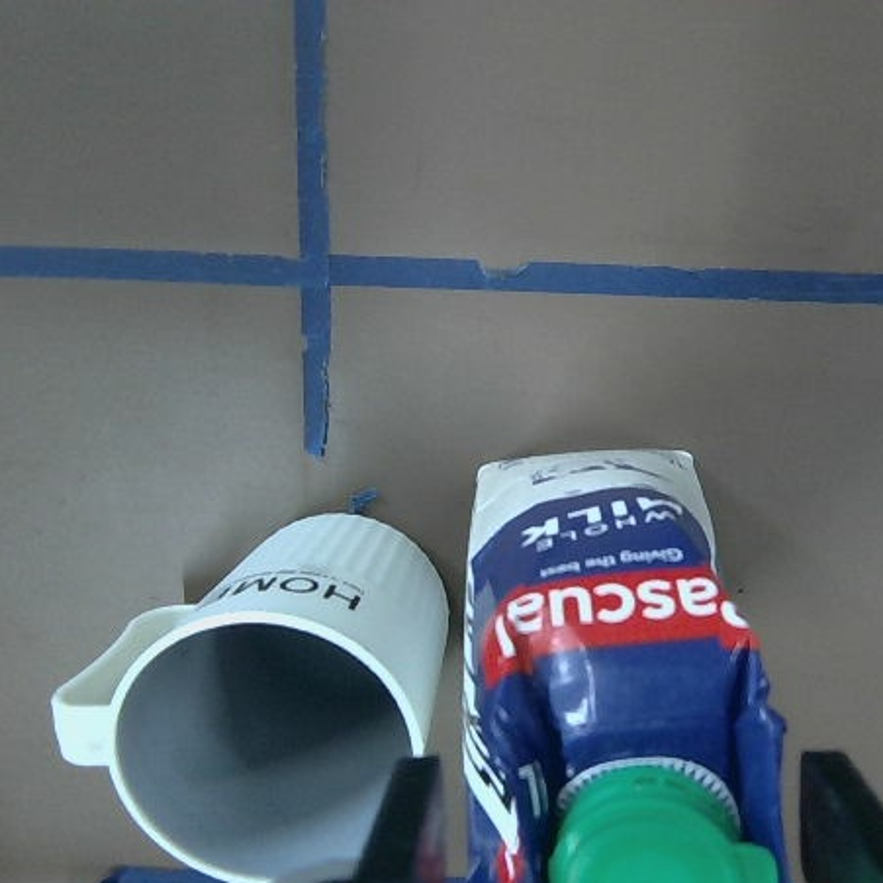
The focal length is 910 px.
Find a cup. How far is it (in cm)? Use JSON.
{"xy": [292, 686], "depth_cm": 33.2}
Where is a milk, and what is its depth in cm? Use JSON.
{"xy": [600, 566], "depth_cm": 16.9}
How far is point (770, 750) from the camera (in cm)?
14.7
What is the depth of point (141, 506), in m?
0.32
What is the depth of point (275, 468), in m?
0.32
